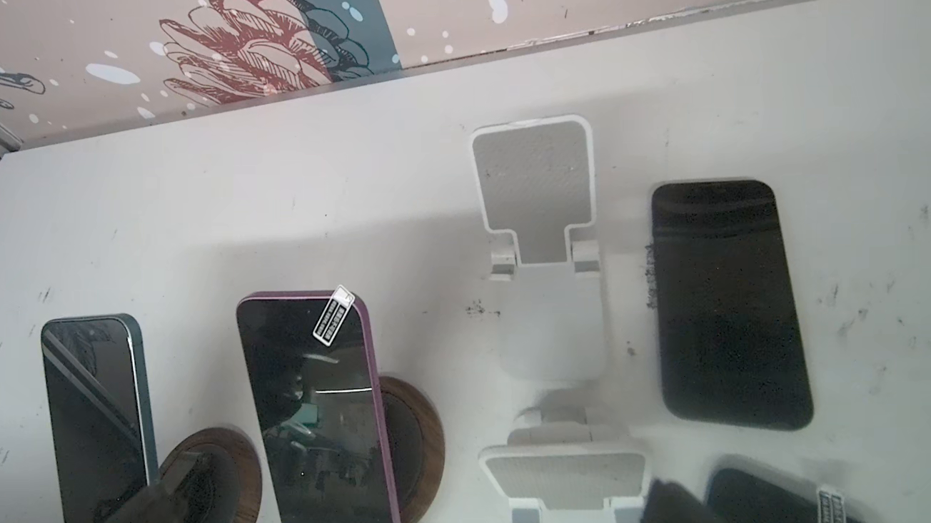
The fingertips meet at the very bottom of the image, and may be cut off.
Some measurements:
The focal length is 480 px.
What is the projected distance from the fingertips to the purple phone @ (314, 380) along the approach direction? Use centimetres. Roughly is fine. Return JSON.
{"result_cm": 12}
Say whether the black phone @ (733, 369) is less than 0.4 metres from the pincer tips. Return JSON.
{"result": true}
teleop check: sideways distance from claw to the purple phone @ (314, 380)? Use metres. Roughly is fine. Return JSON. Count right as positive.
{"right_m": -0.05}
